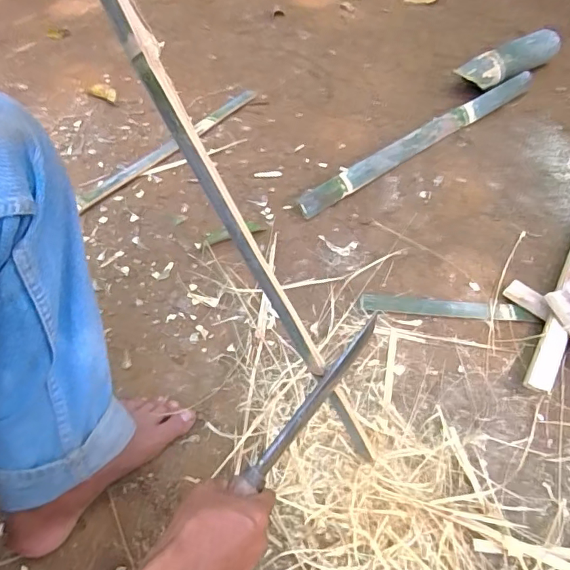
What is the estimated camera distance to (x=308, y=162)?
3.265 feet

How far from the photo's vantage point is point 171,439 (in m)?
0.617

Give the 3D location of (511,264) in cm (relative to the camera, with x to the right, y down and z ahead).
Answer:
(37.9, -3.3, 80.7)

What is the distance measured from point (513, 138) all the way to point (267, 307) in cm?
66.9

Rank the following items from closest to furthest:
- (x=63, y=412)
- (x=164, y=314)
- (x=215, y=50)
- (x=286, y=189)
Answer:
(x=63, y=412) < (x=164, y=314) < (x=286, y=189) < (x=215, y=50)

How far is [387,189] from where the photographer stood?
3.064 feet

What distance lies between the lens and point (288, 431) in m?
0.479

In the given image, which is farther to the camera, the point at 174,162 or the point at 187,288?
the point at 174,162

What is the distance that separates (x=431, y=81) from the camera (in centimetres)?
116.5

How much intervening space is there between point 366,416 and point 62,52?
129.4 cm

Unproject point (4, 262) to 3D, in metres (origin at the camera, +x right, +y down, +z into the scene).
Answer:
(-0.221, -0.018, 0.382)

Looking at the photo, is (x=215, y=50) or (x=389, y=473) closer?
(x=389, y=473)

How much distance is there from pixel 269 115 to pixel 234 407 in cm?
70.7

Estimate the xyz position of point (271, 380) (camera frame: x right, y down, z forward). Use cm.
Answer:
(-1.9, 13.4, 67.4)

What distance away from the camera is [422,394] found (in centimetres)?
65.7

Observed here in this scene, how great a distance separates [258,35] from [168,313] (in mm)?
935

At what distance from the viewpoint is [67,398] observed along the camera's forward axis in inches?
19.35

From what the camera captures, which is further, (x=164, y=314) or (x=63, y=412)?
(x=164, y=314)

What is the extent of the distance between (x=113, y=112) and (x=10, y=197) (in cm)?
85.4

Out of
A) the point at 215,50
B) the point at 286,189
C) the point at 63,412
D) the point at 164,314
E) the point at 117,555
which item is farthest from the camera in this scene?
the point at 215,50

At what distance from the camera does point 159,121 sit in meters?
1.114

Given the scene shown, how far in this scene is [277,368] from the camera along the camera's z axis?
68.6 centimetres

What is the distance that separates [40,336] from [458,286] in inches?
23.99
